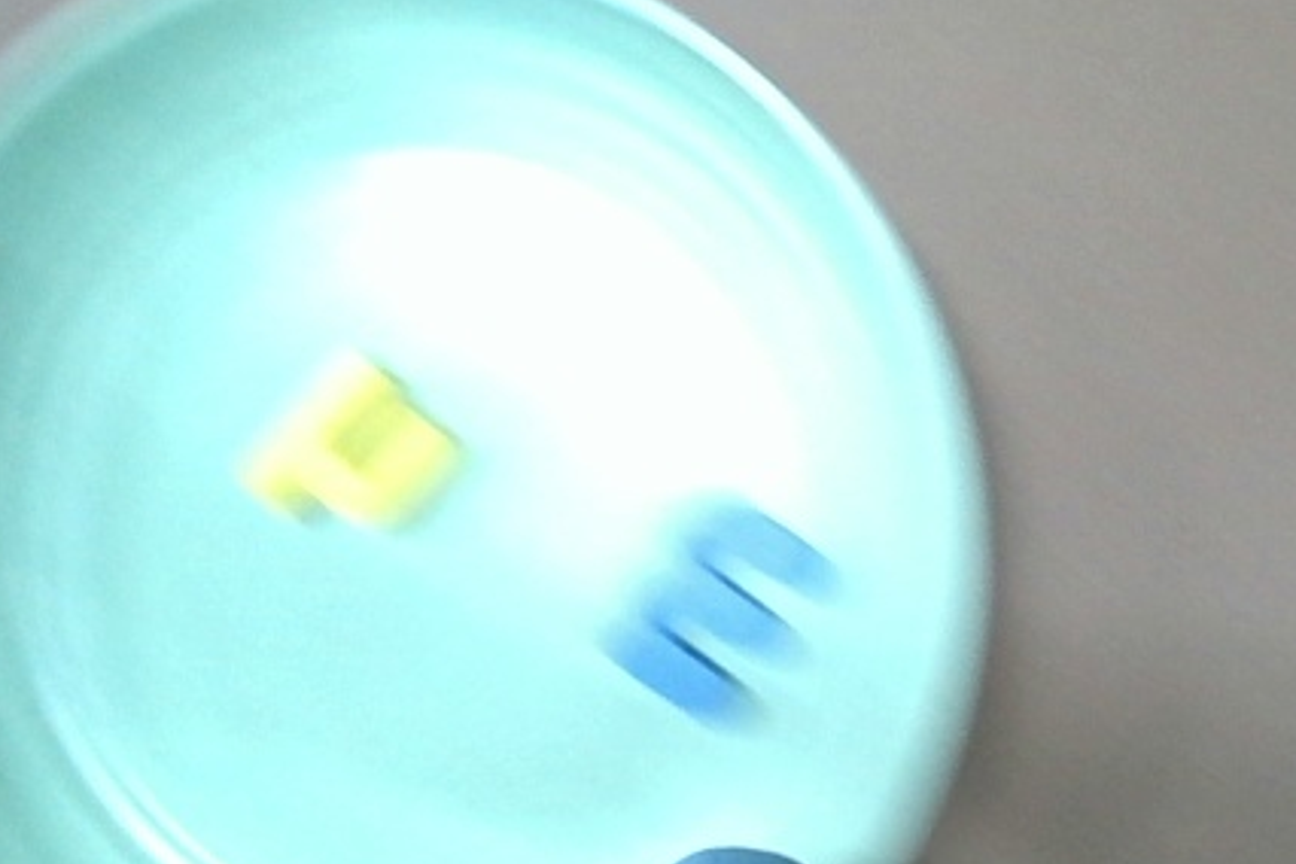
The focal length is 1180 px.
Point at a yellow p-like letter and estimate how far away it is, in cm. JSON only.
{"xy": [354, 442], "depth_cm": 21.4}
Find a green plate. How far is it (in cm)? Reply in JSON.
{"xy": [123, 835], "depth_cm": 22.0}
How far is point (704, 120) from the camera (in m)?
0.194
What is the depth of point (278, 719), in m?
0.221
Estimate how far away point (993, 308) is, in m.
0.208
